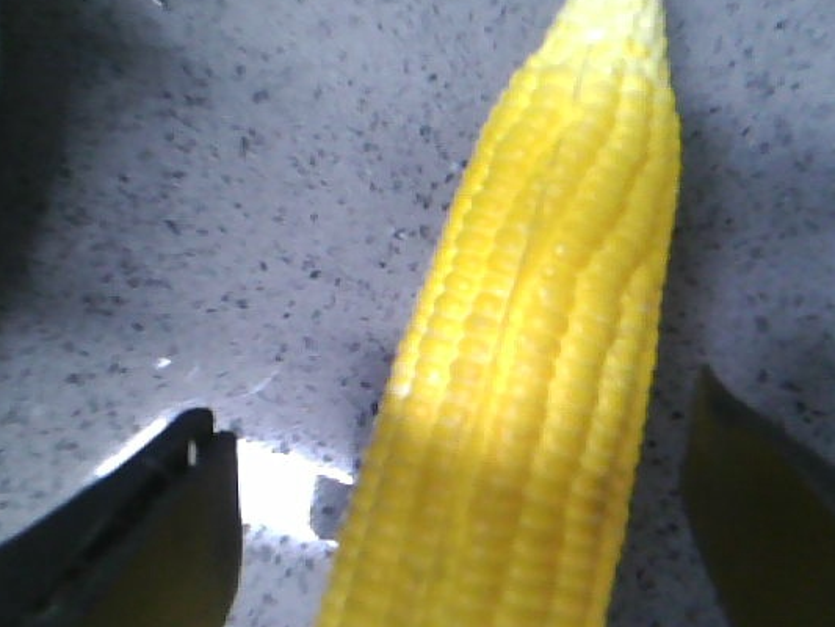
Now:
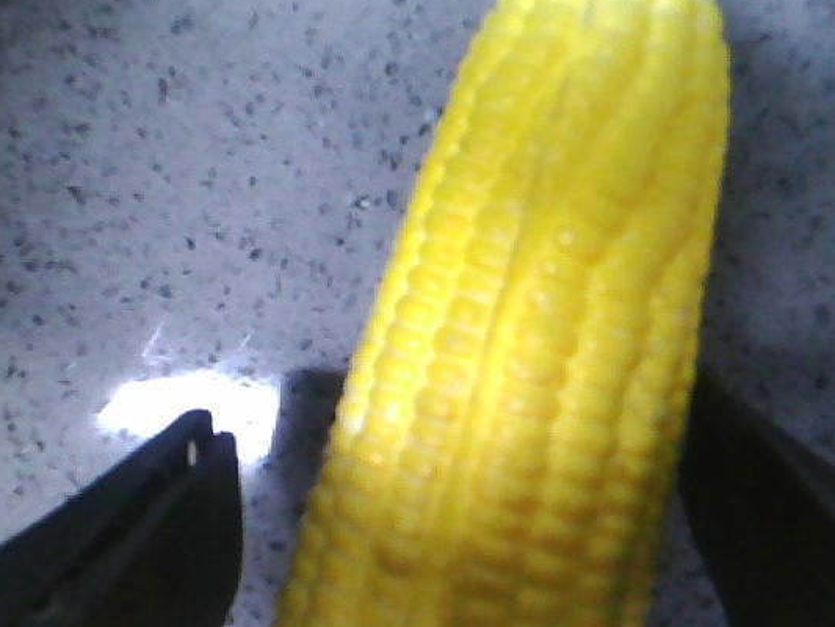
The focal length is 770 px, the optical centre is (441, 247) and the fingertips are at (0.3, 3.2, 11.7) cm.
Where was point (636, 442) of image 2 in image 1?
[611, 398]
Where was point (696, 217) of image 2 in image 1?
[655, 238]
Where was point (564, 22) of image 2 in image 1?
[559, 98]
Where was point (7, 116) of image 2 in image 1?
[118, 165]
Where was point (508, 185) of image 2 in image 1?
[518, 213]
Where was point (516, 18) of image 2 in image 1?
[524, 94]
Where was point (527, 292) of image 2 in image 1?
[532, 288]
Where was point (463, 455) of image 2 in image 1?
[486, 404]
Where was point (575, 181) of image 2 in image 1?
[567, 209]
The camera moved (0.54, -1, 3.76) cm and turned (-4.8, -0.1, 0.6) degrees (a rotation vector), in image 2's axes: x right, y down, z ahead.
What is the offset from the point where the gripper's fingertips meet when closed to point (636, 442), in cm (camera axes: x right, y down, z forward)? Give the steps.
In image 1: (611, 398)
Lens distortion: small
Corrected for the turn = (611, 398) rotated by (4.8, 0.1, -0.6) degrees = (611, 330)
Disparity in y = 330 − 442 = -112 px
Pixels from centre = 330 − 247 = 83 px
Depth = (focal length × move down − pixels from centre × move ahead) / disparity = (770 × (-1) − 83 × 3.76) / (-112) = (-770 − 312.08) / (-112) = -1082.08 / (-112) = 9.7 cm
Right of the camera = (x − centre x) × depth / focal length = (636 − 441) × 9.7 / 770 = 2.5 cm
Down from the camera = (y − centre y) × depth / focal length = (442 − 247) × 9.7 / 770 = 2.5 cm
Offset = (right, down, depth) − fingertips = (2.5, 2.5, 9.7) − (0.3, 3.2, 11.7) = (2.2, -0.7, -2.0) cm
Between the fingers? maybe
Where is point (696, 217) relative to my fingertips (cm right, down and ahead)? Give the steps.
In image 1: (655, 238)
Lens distortion: small
Corrected for the turn = (655, 238) rotated by (4.8, 0.1, -0.6) degrees = (657, 171)
Disparity in y = 171 − 217 = -46 px
Pixels from centre = 171 − 247 = -76 px
Depth = (focal length × move down − pixels from centre × move ahead) / disparity = (770 × (-1) − (-76) × 3.76) / (-46) = (-770 − (-285.76)) / (-46) = -484.24 / (-46) = 10.5 cm
Right of the camera = (x − centre x) × depth / focal length = (696 − 441) × 10.5 / 770 = 3.5 cm
Down from the camera = (y − centre y) × depth / focal length = (217 − 247) × 10.5 / 770 = -0.4 cm
Offset = (right, down, depth) − fingertips = (3.5, -0.4, 10.5) − (0.3, 3.2, 11.7) = (3.2, -3.6, -1.2) cm
Between the fingers? no
